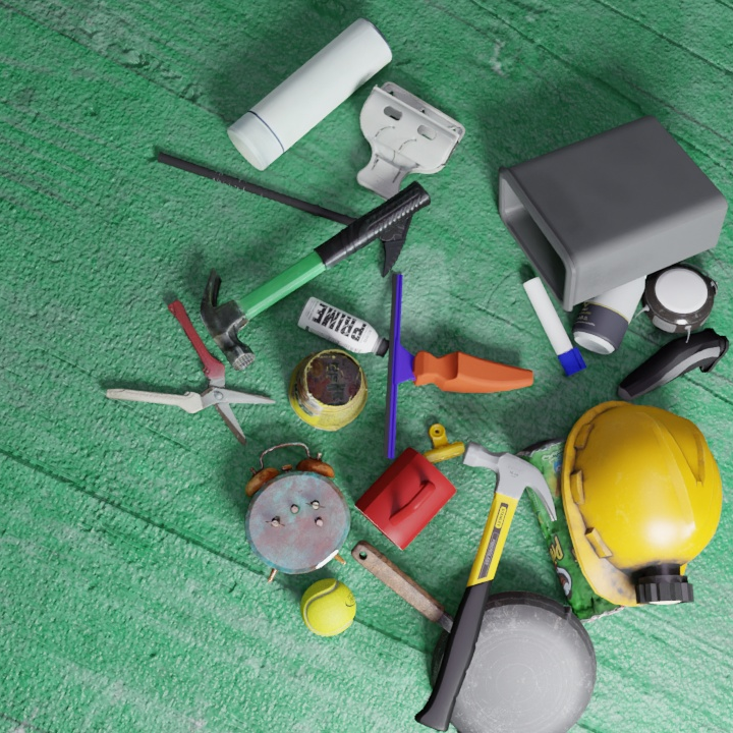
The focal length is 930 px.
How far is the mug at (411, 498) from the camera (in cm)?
111.1
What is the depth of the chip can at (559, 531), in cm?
115.9
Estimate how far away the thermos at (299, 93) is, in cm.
118.2
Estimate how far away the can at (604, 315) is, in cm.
120.9
